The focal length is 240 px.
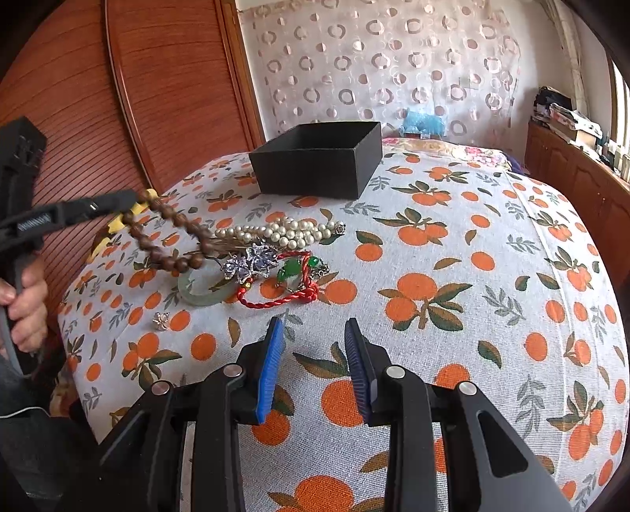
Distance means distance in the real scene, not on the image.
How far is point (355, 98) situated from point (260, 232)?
81.98 inches

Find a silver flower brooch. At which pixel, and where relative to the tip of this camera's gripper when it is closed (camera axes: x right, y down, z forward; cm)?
(252, 260), offset (-4.7, -4.0, 5.1)

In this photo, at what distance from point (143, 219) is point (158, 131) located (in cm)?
72.1

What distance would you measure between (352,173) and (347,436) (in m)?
0.214

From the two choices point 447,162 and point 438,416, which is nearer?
point 438,416

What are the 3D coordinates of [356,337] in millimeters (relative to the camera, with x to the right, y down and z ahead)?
(19, 32, 103)

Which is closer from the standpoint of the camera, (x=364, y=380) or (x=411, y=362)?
(x=364, y=380)

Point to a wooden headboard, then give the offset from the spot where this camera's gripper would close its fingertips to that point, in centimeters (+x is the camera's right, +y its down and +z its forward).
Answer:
(158, 99), offset (-65.6, -73.7, 55.0)

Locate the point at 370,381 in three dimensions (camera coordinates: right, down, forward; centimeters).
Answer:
(1.9, 3.9, 7.4)

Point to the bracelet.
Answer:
(165, 236)

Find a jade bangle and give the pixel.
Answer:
(201,292)

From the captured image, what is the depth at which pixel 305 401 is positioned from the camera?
0.375 ft

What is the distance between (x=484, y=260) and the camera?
0.158 m

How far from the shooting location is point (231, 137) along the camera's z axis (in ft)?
3.831

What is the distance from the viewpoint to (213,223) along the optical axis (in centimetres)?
26.7

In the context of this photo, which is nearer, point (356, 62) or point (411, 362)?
point (411, 362)

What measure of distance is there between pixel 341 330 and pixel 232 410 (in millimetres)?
92

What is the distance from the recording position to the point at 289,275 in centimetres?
18.1

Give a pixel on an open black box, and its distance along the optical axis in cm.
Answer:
(319, 166), 23.1 cm

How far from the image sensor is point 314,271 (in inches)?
7.01

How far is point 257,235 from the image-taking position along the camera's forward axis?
202 millimetres

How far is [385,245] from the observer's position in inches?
7.44

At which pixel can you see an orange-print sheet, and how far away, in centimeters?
[473,276], 15.0 centimeters
